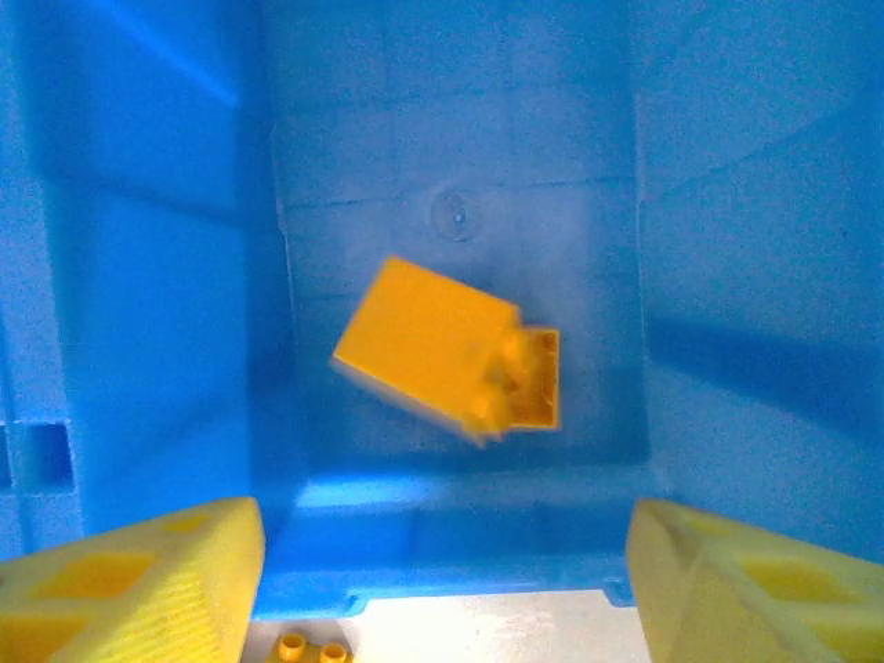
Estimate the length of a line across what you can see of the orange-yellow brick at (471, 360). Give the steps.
Physical size ≈ 7.1 cm
Edges: (360, 306), (558, 404)
Size in the image = √((558 - 360)² + (404 - 306)²) = 221 px
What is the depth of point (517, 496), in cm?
19.3
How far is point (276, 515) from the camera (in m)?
0.173
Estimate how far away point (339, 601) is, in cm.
15.0
